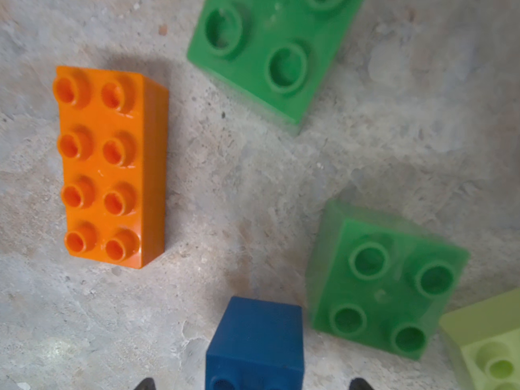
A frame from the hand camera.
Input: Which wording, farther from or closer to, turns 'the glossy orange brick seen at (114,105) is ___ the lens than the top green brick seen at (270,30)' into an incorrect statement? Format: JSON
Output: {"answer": "closer to"}
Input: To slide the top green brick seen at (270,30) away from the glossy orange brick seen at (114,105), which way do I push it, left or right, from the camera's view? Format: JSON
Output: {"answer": "right"}
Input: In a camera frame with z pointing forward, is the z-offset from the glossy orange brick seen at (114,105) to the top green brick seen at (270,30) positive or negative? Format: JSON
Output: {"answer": "negative"}
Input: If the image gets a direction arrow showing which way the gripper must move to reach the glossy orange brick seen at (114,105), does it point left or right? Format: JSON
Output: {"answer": "left"}
